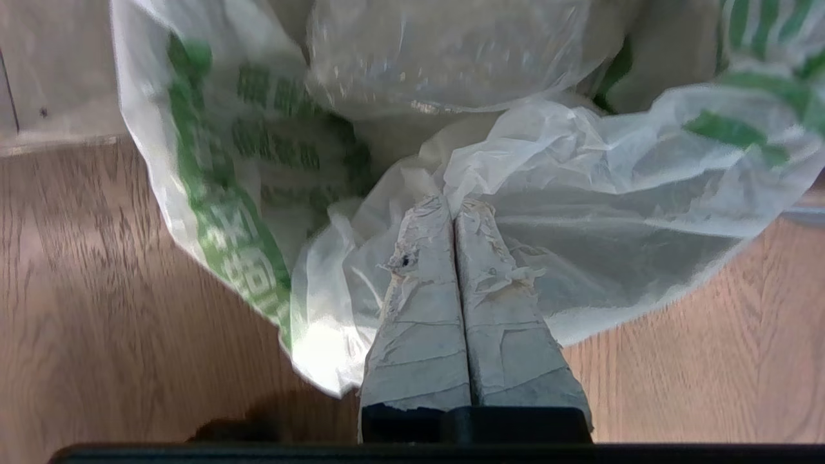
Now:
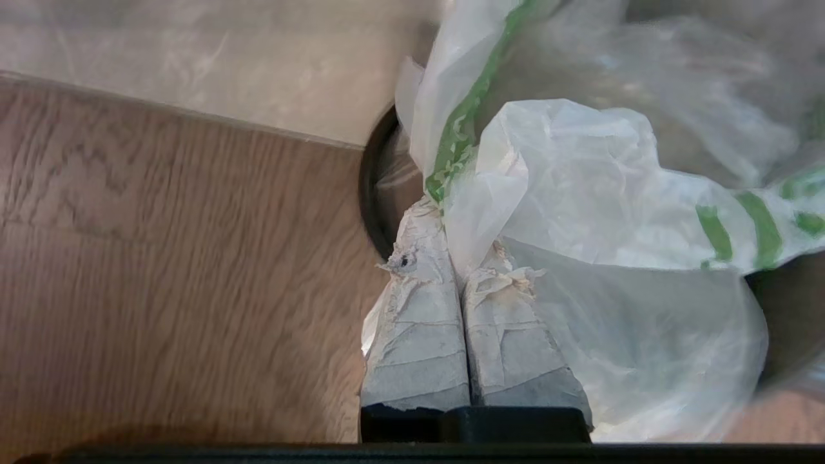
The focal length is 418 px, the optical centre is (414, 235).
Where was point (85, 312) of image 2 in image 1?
[214, 311]
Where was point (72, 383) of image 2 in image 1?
[223, 366]
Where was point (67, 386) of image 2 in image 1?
[222, 369]
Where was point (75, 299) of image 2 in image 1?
[204, 302]
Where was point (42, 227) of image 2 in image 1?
[166, 252]
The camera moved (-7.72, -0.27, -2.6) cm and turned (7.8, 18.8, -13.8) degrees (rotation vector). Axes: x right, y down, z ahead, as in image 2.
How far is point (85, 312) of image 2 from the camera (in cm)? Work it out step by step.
In image 1: (214, 311)
Lens distortion: small
Corrected for the turn = (214, 311) rotated by (-7.8, -18.8, 13.8) degrees = (-31, 315)
Shift in x = -31 - 85 = -116 px
Pixels from centre = -31 - 414 = -445 px
Depth = (focal length * move right - pixels from centre * move ahead) / shift = (418 * (-7.72) - (-445) * (-2.6)) / (-116) = (-3226.96 - 1157) / (-116) = -4383.96 / (-116) = 37.8 cm
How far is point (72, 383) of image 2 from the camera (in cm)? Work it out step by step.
In image 1: (223, 366)
Lens distortion: small
Corrected for the turn = (223, 366) rotated by (-7.8, -18.8, 13.8) degrees = (-45, 391)
Shift in x = -45 - 72 = -117 px
Pixels from centre = -45 - 414 = -459 px
Depth = (focal length * move right - pixels from centre * move ahead) / shift = (418 * (-7.72) - (-459) * (-2.6)) / (-117) = (-3226.96 - 1193.4) / (-117) = -4420.36 / (-117) = 37.8 cm
